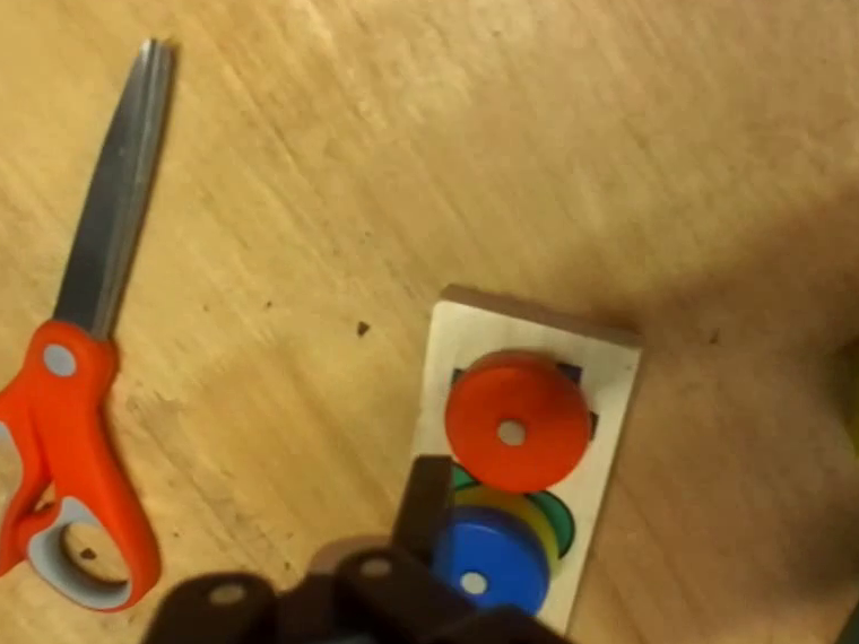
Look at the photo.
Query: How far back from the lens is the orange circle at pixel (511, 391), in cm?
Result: 20.5 centimeters.
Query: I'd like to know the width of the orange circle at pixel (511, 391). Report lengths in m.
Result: 0.037 meters.
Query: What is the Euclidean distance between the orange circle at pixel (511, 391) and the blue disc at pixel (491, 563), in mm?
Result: 46 millimeters.
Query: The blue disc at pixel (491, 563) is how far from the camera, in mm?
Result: 214 millimeters.
